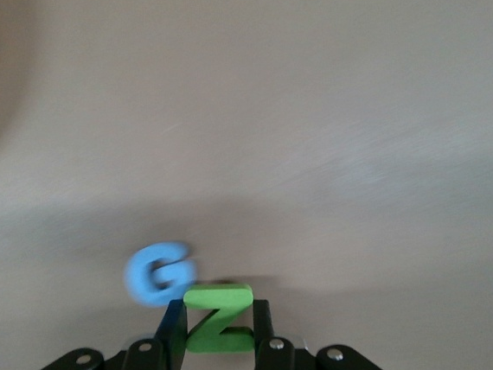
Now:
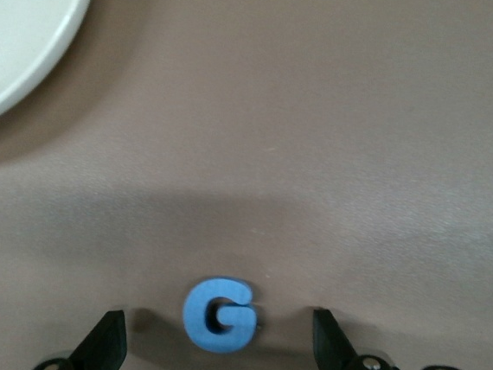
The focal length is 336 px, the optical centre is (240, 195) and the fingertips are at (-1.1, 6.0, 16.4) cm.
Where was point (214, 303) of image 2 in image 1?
[154, 265]
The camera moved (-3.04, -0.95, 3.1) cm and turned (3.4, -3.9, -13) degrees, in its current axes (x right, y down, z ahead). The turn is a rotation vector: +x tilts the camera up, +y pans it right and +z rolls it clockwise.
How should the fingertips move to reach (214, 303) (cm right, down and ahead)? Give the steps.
Same point in image 1: (154, 265)
Lens distortion: small
With the camera's turn undone = (154, 265) rotated by (-3.4, 3.9, 13) degrees = (161, 266)
Parallax in x = 161 - 214 = -53 px
Pixels from centre = 161 - 240 = -79 px
Depth = (focal length · move right - pixels from centre · move ahead) / parallax = (336 · (-3.04) - (-79) · 3.1) / (-53) = (-1021.44 - (-244.9)) / (-53) = -776.54 / (-53) = 14.7 cm
Right of the camera = (x - centre x) · depth / focal length = (214 - 240) · 14.7 / 336 = -1.1 cm
Down from the camera = (y - centre y) · depth / focal length = (303 - 195) · 14.7 / 336 = 4.7 cm
Offset = (right, down, depth) - fingertips = (-1.1, 4.7, 14.7) - (-1.1, 6.0, 16.4) = (0.0, -1.3, -1.7) cm
Would the fingertips close on that exact spot? maybe
